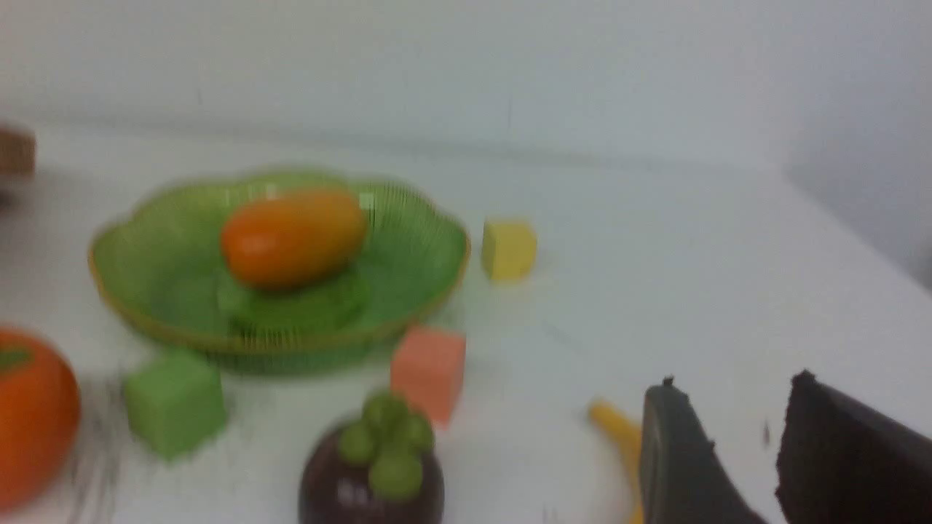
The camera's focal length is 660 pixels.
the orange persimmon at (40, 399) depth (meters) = 0.296
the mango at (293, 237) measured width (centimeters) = 6.5
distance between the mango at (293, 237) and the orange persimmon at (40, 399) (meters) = 0.187
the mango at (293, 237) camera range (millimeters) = 449
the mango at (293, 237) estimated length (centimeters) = 10.6
